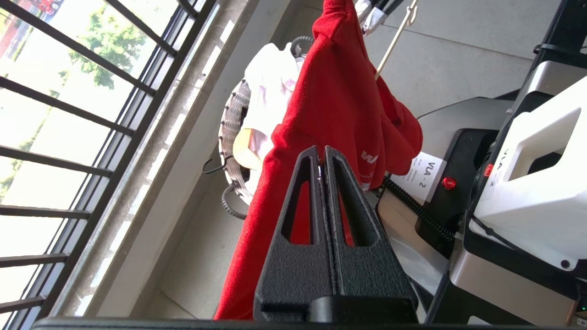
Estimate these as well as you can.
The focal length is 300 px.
Of the laundry basket at column 229, row 133 and pixel column 512, row 211, the one sitting further away is the laundry basket at column 229, row 133.
Seen from the camera, pixel column 243, row 152 lies at a depth of 721 mm.
A straight line from pixel column 249, row 51 to the laundry basket at column 229, row 133 would be 372 mm long.
The camera depth at pixel column 572, row 204 is 239 mm.
